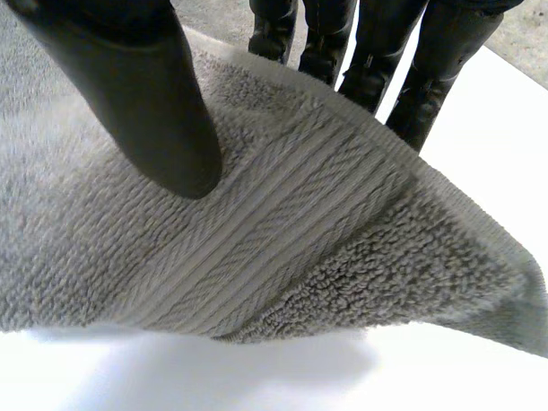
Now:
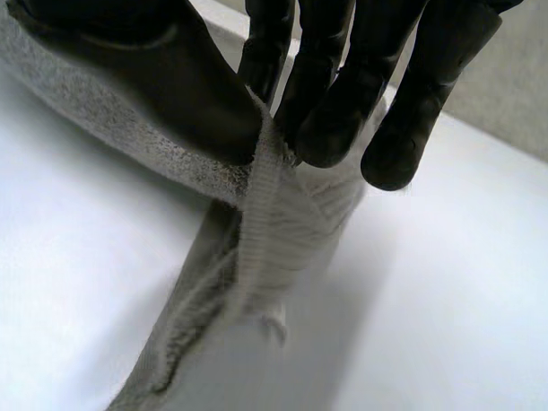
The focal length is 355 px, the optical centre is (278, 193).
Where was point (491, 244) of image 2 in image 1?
[515, 192]
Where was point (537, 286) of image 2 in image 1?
[545, 232]
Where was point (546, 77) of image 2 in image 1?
out of view
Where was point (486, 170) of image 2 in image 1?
[534, 126]
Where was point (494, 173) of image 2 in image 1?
[541, 131]
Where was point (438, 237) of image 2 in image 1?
[467, 179]
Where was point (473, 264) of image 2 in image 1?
[492, 205]
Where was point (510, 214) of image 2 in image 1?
[543, 170]
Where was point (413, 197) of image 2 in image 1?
[454, 142]
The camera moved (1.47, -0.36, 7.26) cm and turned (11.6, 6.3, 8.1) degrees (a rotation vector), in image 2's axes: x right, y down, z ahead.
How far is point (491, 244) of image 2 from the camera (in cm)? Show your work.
Match in image 1: (515, 192)
Lens distortion: small
Without the rotation = (515, 192) rotated by (-11.6, -6.3, -8.1) degrees = (467, 233)
Parallax in x = 467 - 491 = -24 px
Pixels from centre = 467 - 278 = 189 px
Depth = (focal length * move right - pixels from centre * move ahead) / parallax = (355 * 1.47 - 189 * 7.26) / (-24) = (521.85 - 1372.14) / (-24) = -850.29 / (-24) = 35.4 cm
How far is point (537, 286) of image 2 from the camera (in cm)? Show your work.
Match in image 1: (545, 232)
Lens distortion: small
Without the rotation = (545, 232) rotated by (-11.6, -6.3, -8.1) degrees = (503, 267)
Parallax in x = 503 - 537 = -34 px
Pixels from centre = 503 - 278 = 225 px
Depth = (focal length * move right - pixels from centre * move ahead) / parallax = (355 * 1.47 - 225 * 7.26) / (-34) = (521.85 - 1633.5) / (-34) = -1111.65 / (-34) = 32.7 cm
